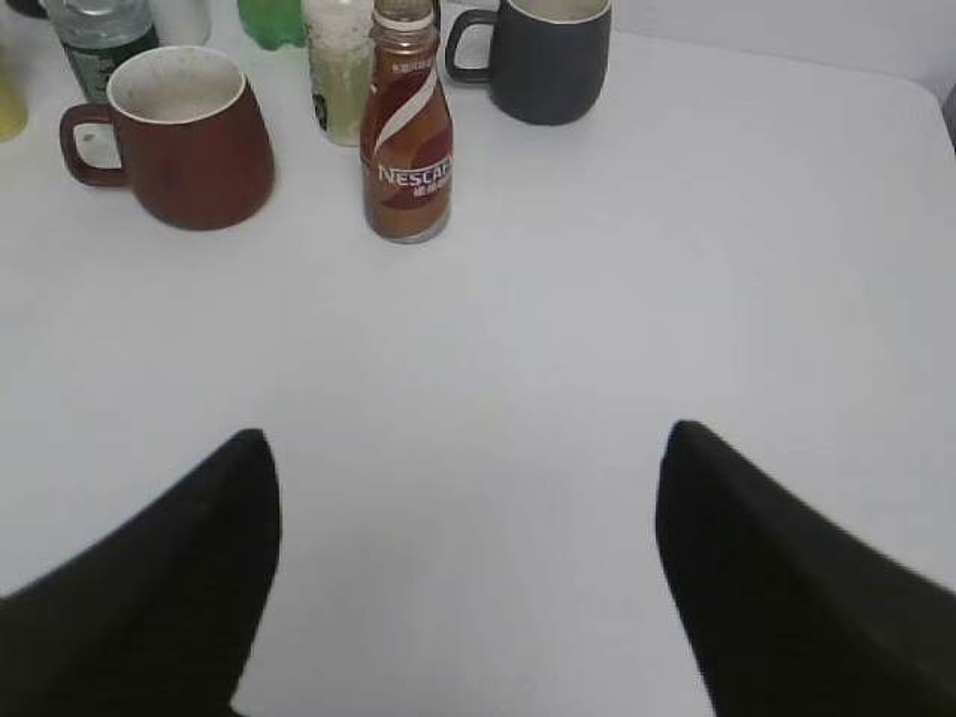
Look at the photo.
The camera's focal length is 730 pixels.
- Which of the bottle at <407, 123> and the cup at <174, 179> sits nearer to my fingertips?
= bottle
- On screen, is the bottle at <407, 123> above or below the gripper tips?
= above
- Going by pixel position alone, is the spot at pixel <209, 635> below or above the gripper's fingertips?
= below
